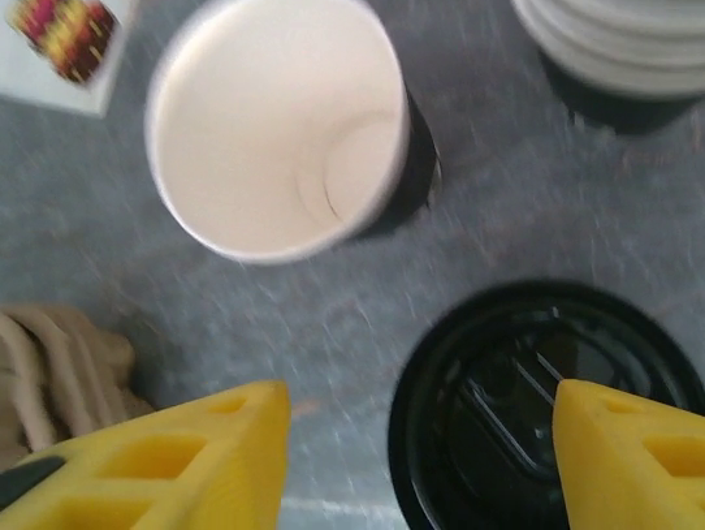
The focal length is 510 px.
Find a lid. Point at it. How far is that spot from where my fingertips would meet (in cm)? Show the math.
Where the fingertips would meet: at (423, 404), depth ~ 9.3 cm
Lid: at (470, 435), depth ~ 16.4 cm
Ahead = object depth - fingertip depth = 16.4 - 9.3 = 7.1 cm
Right of the fingertips ~ 1.5 cm
Down from the fingertips ~ 3.7 cm
Total distance = sqrt(ahead**2 + right**2 + down**2) = sqrt(7.1**2 + 1.5**2 + 3.7**2) = 8.1 cm
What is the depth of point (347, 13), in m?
0.154
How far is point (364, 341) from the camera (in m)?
0.253
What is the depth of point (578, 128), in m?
0.237
